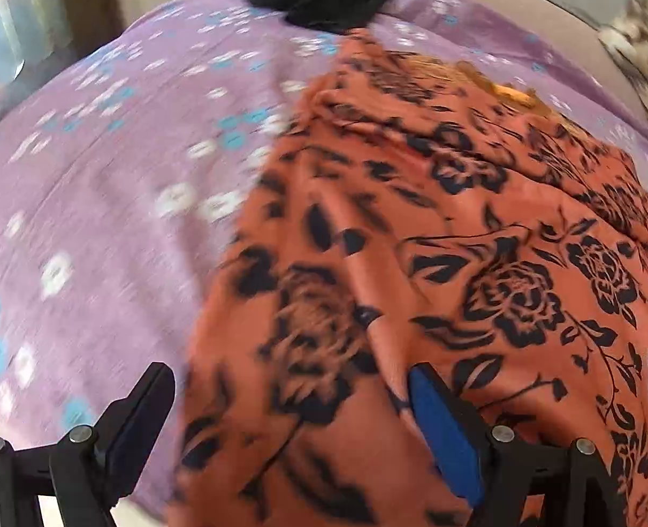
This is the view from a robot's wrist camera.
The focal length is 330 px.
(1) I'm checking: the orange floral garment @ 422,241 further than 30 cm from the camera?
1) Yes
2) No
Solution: 2
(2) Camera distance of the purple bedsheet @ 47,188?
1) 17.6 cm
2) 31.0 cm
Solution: 1
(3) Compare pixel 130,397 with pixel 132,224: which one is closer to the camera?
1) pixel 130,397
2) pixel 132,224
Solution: 1
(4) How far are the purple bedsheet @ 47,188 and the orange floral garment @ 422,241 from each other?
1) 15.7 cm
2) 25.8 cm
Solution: 2
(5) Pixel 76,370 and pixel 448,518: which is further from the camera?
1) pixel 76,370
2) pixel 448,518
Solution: 1
